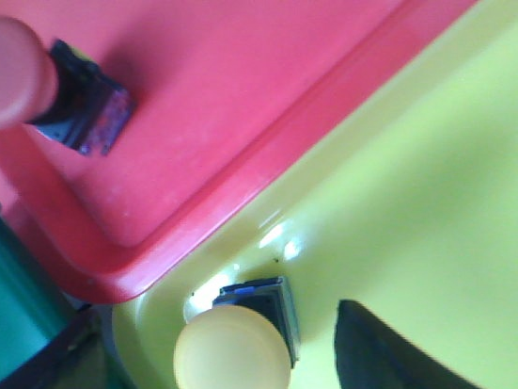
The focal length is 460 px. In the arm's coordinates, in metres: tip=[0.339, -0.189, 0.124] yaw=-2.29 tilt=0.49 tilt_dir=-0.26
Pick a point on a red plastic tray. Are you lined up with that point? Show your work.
Red plastic tray: pixel (239, 84)
Where the gripper would land: (248, 323)
Offset right in the picture ≈ -0.013 m
Offset up in the picture ≈ 0.101 m
Picture right, in the arm's axes = (cos(yaw), sin(yaw)) = (cos(-2.29), sin(-2.29)) = (-0.659, -0.752)
Picture up, in the arm's axes = (-sin(yaw), cos(yaw)) = (0.752, -0.659)
Move = offset right × picture right + offset up × picture up = -0.013 × (-0.659, -0.752) + 0.101 × (0.752, -0.659) = (0.085, -0.057) m
Target = tip + move = (0.339, -0.189) + (0.085, -0.057) = (0.424, -0.246) m
Length of the move = √(0.085² + (-0.057)²) = 0.102 m
Lined up (within 0.02 m)? 0.102 ≥ 0.02, so no
